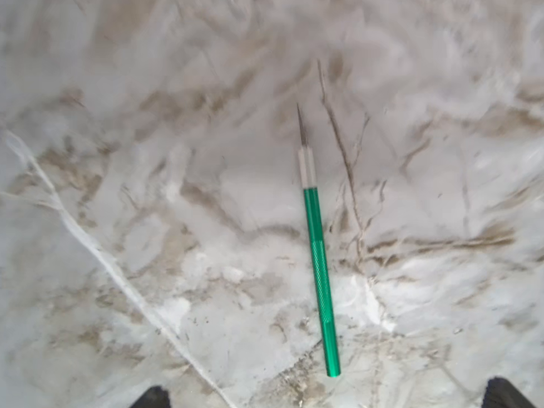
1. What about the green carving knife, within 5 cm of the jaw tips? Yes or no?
no
